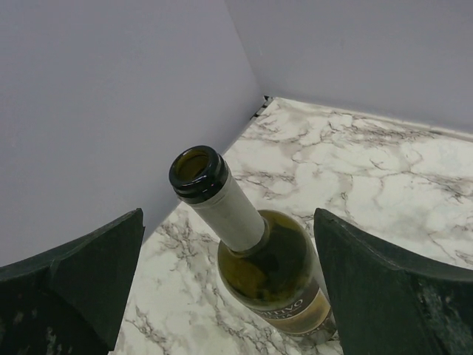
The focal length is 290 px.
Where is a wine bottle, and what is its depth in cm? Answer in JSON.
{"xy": [270, 270], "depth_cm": 18.8}
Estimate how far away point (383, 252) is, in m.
0.09
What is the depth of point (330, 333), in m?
0.32
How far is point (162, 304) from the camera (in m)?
0.43
